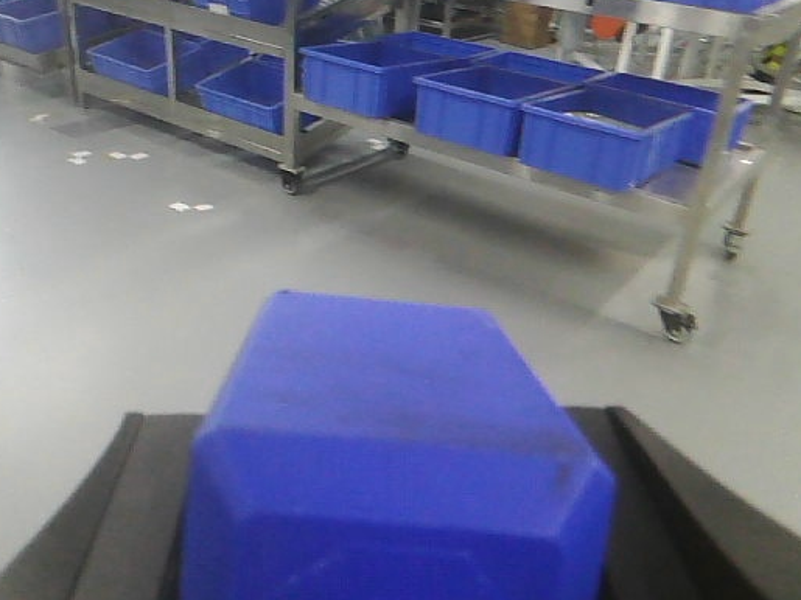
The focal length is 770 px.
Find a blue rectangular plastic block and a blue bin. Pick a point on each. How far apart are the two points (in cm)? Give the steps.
Blue rectangular plastic block: pixel (566, 142), depth ~ 207.0 cm
Blue bin: pixel (391, 473), depth ~ 7.5 cm
Offset in the image plane ~ 60.7 cm
Depth offset = 207.0 - 7.5 = 199.5 cm
Straight-line distance = sqrt(offset in the image plane**2 + depth offset**2) = sqrt(60.7**2 + 199.5**2) = 208.5 cm
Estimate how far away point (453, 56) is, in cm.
273.5
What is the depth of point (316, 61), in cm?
254.6
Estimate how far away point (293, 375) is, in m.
0.093
